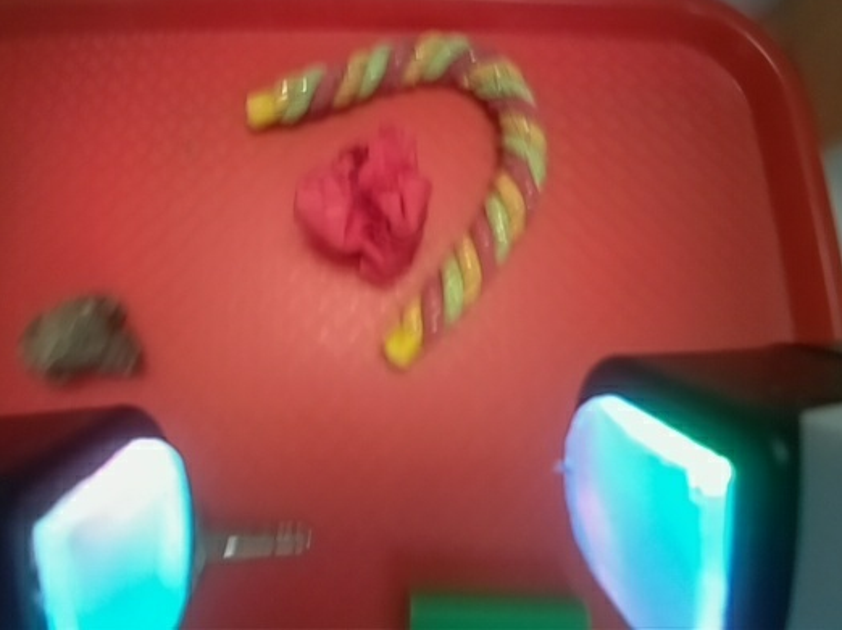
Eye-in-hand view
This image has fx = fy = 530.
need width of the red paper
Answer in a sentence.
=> Width-wise, the red paper comes in at 4.2 centimetres.
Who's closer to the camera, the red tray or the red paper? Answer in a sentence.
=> From the camera's viewpoint, the closer of the red tray and the red paper is the red paper.
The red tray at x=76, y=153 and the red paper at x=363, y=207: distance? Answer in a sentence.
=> The vector from the red tray at x=76, y=153 to the red paper at x=363, y=207 has a length of 13.0 centimetres.
